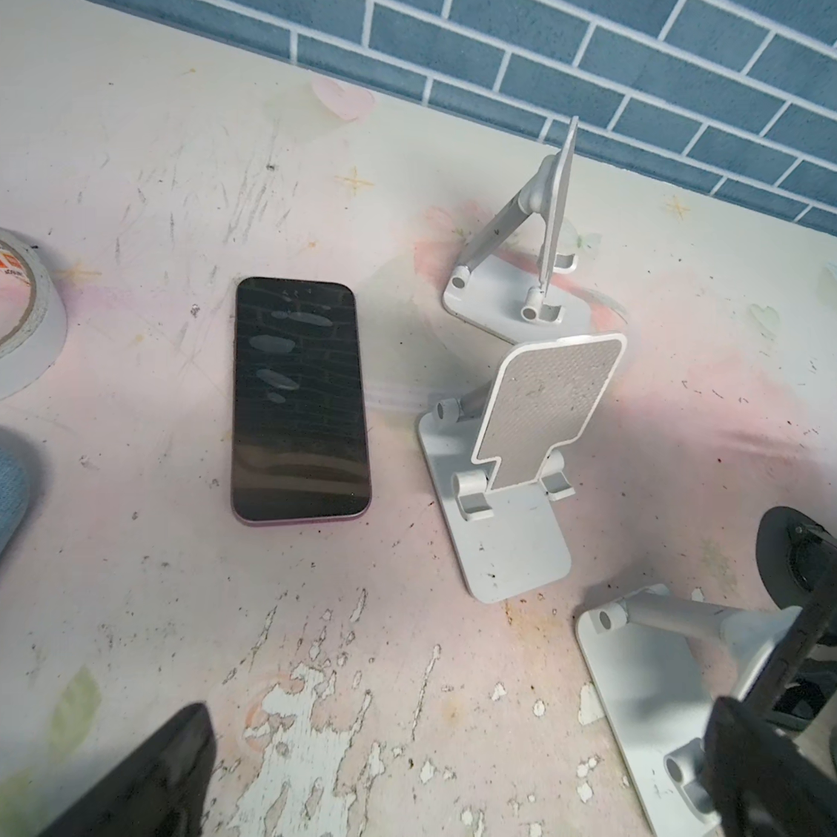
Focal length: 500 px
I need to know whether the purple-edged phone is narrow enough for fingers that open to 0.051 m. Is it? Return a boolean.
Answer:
false
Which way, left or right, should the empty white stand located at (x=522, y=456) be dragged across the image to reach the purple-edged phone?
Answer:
left
